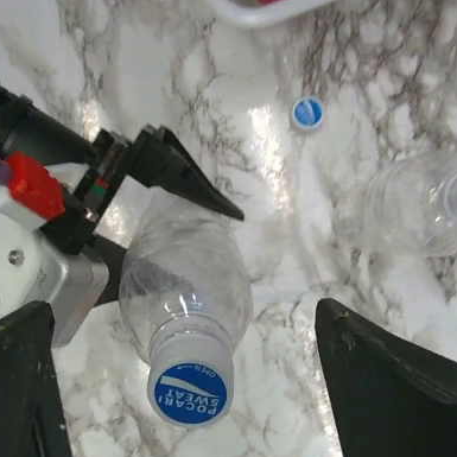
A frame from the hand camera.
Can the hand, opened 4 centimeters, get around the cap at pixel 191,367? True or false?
True.
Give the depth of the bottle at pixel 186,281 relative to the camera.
Roughly 19.0 centimeters.
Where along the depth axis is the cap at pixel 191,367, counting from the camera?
Roughly 15.3 centimeters.
